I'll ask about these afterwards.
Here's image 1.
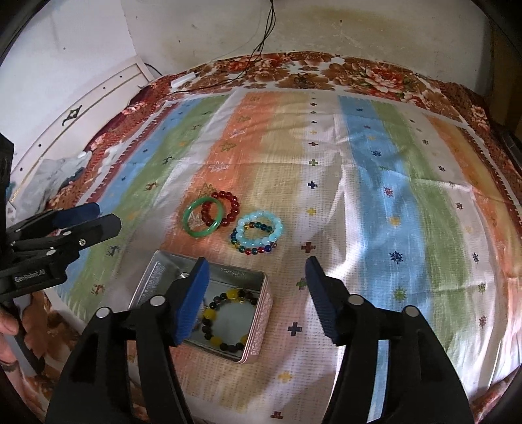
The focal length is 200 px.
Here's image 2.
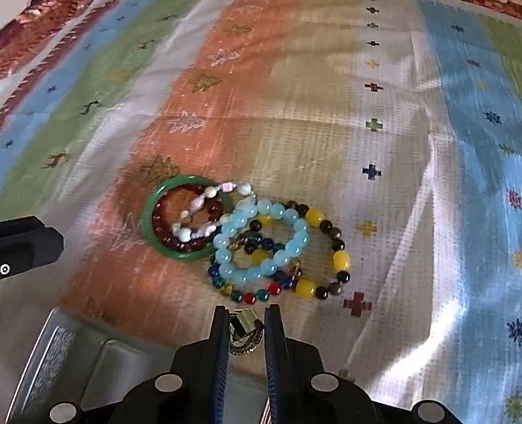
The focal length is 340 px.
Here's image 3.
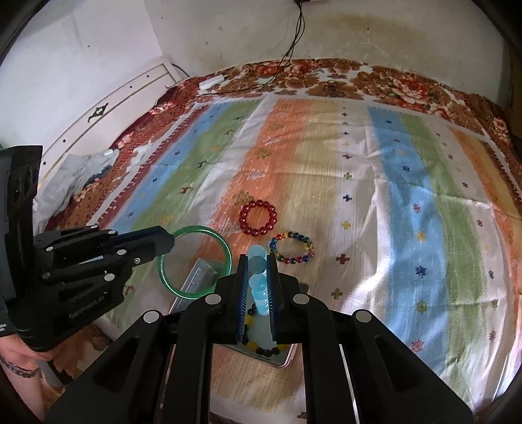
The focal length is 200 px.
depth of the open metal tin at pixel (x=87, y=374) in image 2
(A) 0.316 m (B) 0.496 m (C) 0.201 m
(C) 0.201 m
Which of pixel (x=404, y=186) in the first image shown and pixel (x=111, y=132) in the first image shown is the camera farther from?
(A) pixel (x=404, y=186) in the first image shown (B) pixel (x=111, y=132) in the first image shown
(B) pixel (x=111, y=132) in the first image shown
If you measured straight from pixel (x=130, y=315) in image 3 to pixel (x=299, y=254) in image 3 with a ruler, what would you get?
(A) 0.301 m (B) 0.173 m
(A) 0.301 m
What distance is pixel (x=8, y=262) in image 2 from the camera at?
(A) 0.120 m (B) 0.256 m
(A) 0.120 m
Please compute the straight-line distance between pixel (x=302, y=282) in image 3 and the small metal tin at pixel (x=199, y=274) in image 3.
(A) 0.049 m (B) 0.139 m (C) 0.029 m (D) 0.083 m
(B) 0.139 m
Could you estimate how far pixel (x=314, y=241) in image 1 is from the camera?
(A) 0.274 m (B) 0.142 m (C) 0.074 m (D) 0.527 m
(A) 0.274 m
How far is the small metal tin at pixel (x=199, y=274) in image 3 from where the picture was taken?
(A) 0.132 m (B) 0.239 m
(B) 0.239 m
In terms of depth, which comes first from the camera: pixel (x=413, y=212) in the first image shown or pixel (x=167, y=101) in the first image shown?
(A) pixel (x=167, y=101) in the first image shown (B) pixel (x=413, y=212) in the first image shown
(B) pixel (x=413, y=212) in the first image shown
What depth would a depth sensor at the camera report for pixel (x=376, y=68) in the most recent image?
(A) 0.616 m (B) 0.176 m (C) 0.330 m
(A) 0.616 m
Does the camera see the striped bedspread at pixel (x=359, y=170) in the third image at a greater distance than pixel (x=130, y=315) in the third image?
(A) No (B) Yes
(B) Yes
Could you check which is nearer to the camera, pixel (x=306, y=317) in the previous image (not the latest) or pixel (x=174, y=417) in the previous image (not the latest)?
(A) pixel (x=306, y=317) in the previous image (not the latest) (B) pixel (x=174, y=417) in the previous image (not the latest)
(B) pixel (x=174, y=417) in the previous image (not the latest)
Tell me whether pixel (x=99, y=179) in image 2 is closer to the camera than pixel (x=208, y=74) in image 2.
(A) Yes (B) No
(A) Yes
